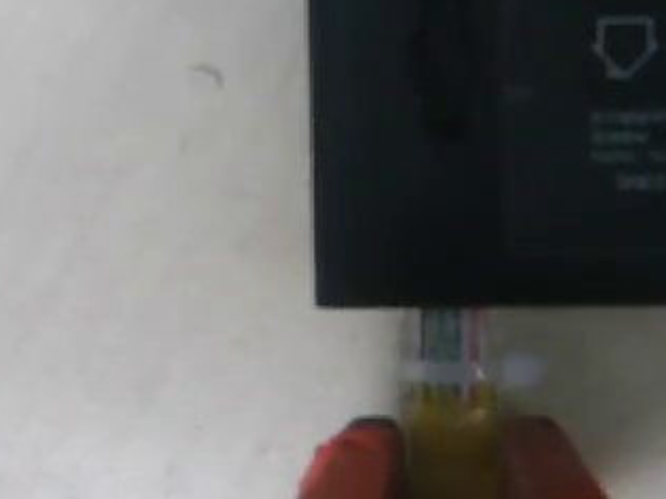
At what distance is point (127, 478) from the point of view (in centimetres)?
13.9

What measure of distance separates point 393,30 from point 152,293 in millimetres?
51

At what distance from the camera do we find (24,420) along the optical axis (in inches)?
5.51

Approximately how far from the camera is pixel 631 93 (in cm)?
10.0

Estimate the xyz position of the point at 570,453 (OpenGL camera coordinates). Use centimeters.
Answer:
(2.4, -2.1, -10.4)

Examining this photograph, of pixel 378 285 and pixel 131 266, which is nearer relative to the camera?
pixel 378 285

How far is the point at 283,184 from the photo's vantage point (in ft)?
0.43

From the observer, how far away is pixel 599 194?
0.10m

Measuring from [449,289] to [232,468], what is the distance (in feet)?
0.15

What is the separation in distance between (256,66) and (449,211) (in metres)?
0.04

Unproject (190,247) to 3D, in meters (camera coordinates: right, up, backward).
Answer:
(-0.018, 0.000, -0.134)

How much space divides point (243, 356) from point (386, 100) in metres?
0.04

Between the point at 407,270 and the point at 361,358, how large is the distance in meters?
0.03

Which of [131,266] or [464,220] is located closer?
[464,220]

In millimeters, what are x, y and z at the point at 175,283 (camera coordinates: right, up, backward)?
(-20, -4, -135)

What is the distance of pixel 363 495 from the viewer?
9.6 centimetres

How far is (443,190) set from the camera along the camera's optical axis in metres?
0.10

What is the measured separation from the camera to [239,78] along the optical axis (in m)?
0.13

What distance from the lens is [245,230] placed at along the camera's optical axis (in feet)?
0.44

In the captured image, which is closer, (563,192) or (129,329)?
(563,192)

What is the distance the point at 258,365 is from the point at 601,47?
0.06m
